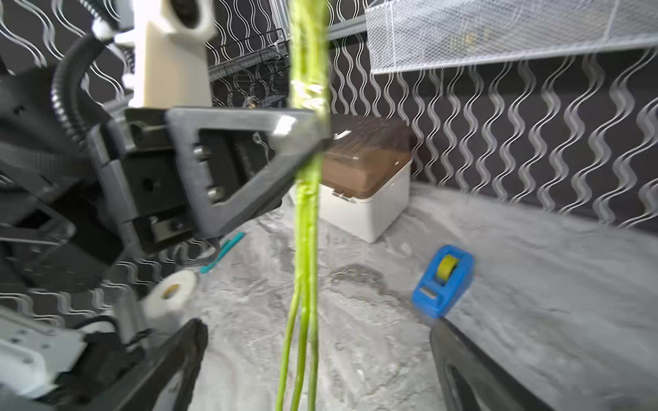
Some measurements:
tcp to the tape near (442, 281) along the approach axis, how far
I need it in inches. 9.2in
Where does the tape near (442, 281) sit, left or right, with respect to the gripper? Right
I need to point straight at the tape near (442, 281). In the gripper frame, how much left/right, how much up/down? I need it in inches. Right by 8.2in / down by 7.9in
